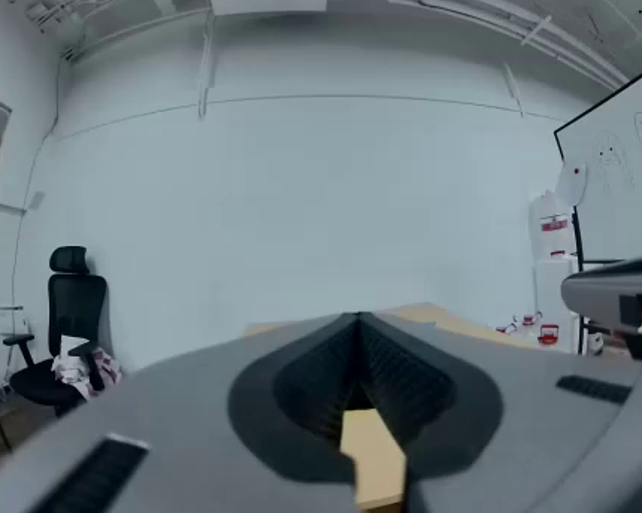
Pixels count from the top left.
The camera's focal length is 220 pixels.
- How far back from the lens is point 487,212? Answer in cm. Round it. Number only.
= 126
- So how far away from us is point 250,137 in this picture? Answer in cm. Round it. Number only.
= 123
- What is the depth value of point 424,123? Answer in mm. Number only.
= 1247
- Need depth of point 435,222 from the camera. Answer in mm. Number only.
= 1256
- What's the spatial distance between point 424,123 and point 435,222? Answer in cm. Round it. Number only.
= 71
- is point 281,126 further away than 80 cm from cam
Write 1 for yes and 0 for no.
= 1
